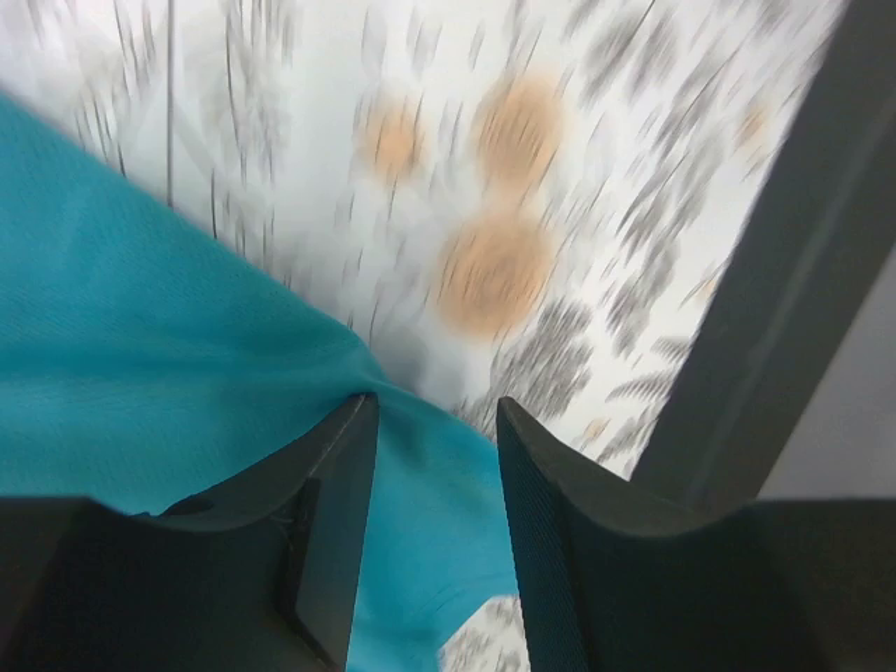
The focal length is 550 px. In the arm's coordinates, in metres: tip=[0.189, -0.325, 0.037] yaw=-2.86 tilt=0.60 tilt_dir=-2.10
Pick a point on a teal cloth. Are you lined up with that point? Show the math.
Teal cloth: at (160, 364)
Where the gripper would land if lowered straight down: (396, 365)
Gap right in the picture ≈ -0.063 m
Gap up in the picture ≈ 0.019 m
Picture right, in the arm's axes = (cos(yaw), sin(yaw)) = (cos(-2.86), sin(-2.86)) = (-0.961, -0.278)
Picture up, in the arm's axes = (-sin(yaw), cos(yaw)) = (0.278, -0.961)
Move = gap right * picture right + gap up * picture up = -0.063 * (-0.961, -0.278) + 0.019 * (0.278, -0.961) = (0.066, -0.001) m
New position = tip + move = (0.189, -0.325) + (0.066, -0.001) = (0.255, -0.326) m
Distance to move = sqrt(0.066^2 + (-0.001)^2) = 0.066 m
Lined up (within 0.02 m)? 0.066 >= 0.02, so no
